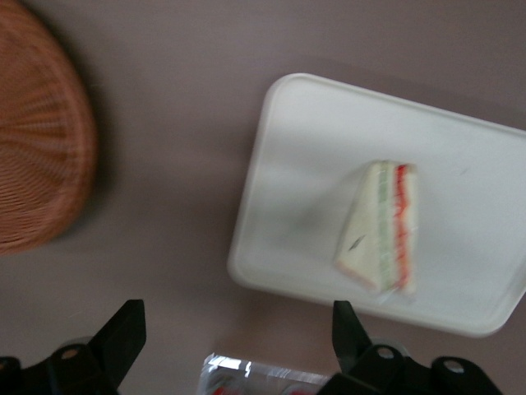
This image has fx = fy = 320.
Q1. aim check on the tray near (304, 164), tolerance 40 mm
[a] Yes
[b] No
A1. b

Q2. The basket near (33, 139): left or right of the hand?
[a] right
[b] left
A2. b

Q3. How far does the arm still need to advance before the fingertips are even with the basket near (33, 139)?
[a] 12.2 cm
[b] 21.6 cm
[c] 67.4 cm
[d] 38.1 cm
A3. b

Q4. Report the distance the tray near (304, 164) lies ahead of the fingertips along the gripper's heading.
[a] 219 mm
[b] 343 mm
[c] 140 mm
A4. a

